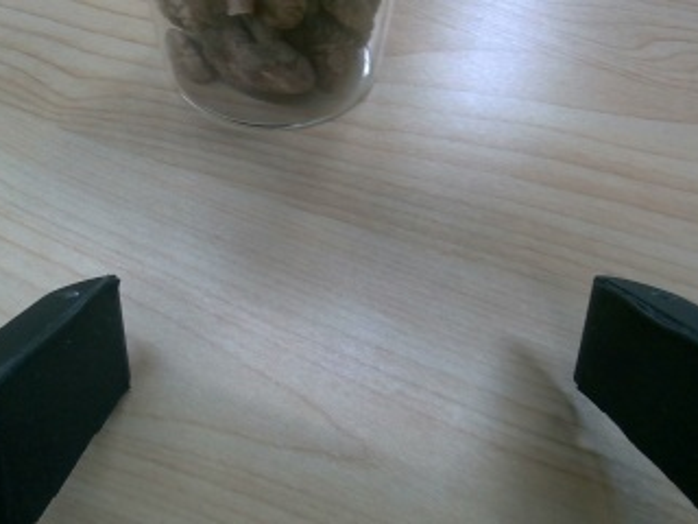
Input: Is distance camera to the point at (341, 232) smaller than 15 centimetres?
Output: yes
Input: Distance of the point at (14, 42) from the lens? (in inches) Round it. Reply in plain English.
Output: The z-distance from the camera to the point at (14, 42) is 5 inches.
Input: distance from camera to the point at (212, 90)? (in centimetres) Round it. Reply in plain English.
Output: Along the camera's viewing axis, the point at (212, 90) is 12 centimetres out.
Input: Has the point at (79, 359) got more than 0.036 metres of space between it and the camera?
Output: yes
